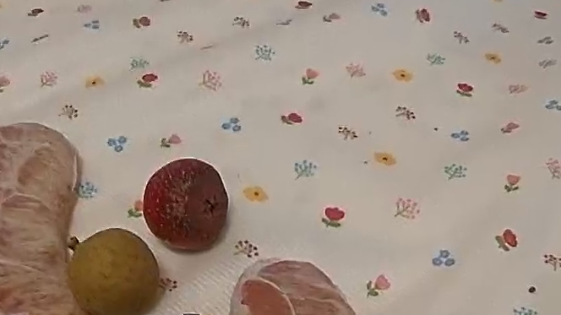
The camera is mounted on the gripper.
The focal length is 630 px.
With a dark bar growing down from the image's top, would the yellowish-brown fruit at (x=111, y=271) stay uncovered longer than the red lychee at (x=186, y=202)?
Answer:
yes
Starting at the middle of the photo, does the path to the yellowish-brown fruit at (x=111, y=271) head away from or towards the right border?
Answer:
away from
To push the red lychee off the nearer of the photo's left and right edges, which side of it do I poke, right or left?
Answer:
right
